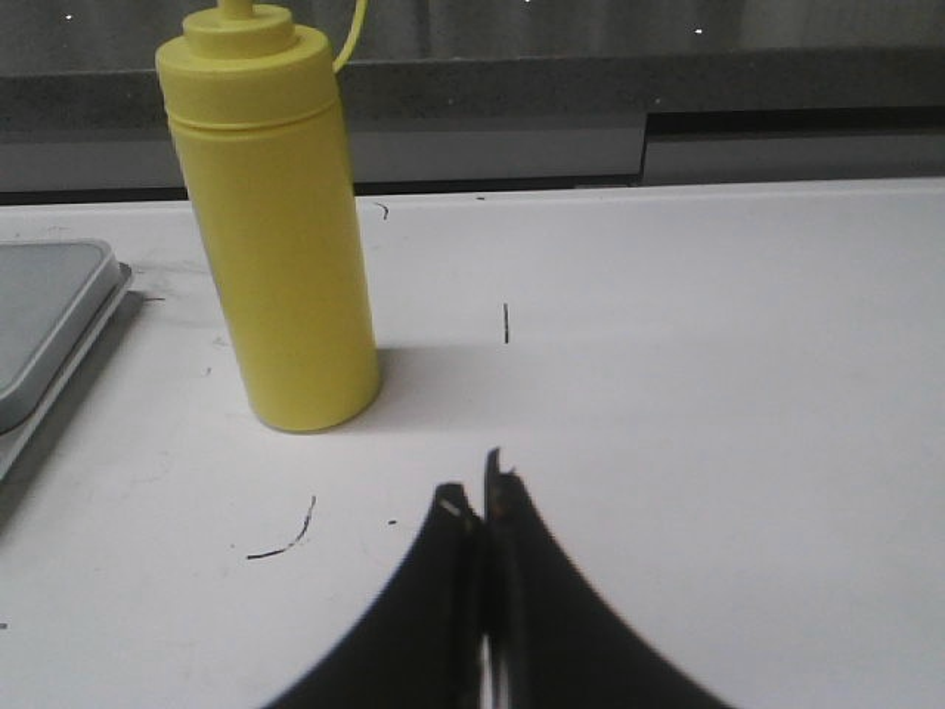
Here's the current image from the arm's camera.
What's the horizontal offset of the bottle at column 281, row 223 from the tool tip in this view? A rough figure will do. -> Left 3 inches.
